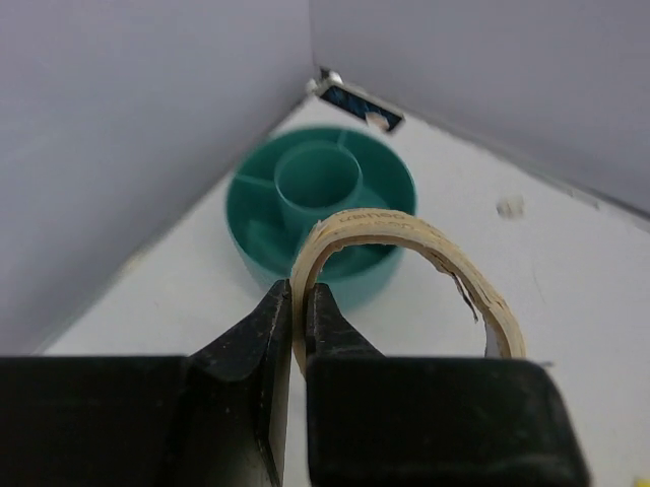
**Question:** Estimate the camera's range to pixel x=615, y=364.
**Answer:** About 0.329 m.

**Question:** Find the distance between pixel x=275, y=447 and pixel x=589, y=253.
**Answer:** About 0.400 m.

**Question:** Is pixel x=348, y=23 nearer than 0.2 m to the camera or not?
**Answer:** No.

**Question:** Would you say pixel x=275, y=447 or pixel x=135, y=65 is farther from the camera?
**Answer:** Pixel x=135, y=65.

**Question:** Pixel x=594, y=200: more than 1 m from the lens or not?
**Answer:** No.

